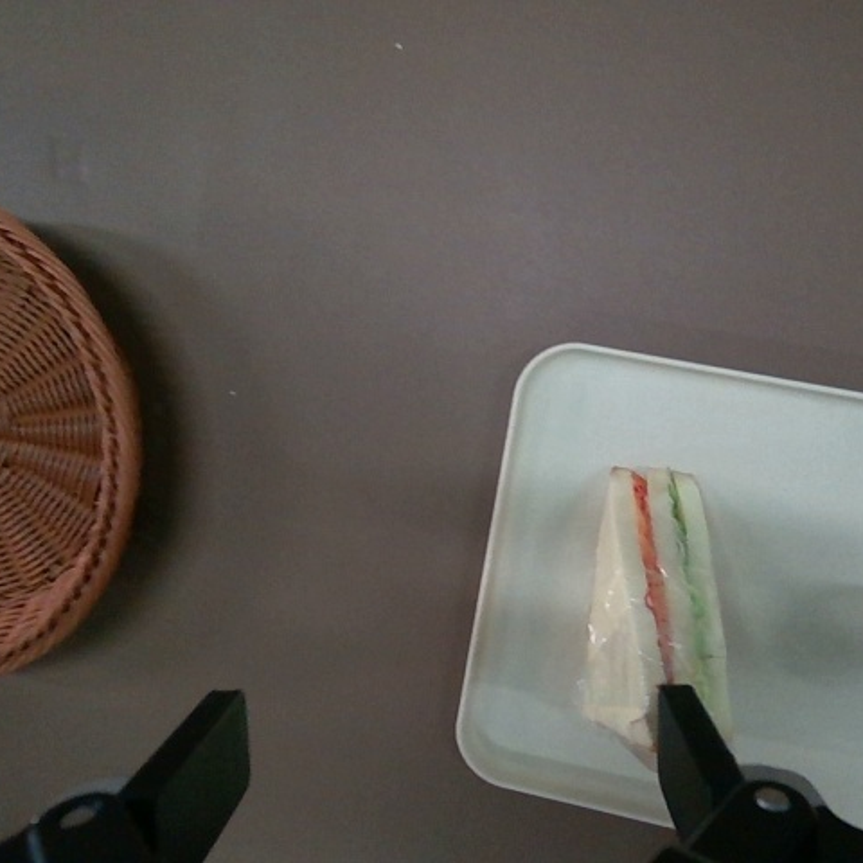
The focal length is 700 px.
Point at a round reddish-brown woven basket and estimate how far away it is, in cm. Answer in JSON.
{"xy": [29, 418], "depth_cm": 42.7}
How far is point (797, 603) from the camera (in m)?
0.387
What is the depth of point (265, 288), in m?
0.414
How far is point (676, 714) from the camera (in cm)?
12.9
